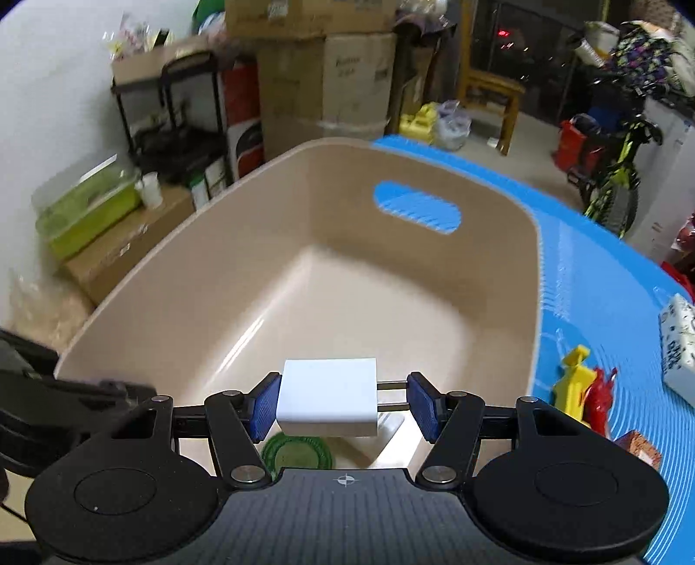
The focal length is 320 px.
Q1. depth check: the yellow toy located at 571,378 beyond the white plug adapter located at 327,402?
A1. yes

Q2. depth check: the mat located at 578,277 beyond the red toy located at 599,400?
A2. yes

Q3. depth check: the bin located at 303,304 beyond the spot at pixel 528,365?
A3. yes

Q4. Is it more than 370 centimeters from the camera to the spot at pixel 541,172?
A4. no

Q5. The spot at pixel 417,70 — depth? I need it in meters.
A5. Roughly 1.122 meters from the viewpoint.

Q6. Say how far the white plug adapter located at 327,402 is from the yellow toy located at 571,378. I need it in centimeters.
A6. The distance is about 21.6 centimeters.

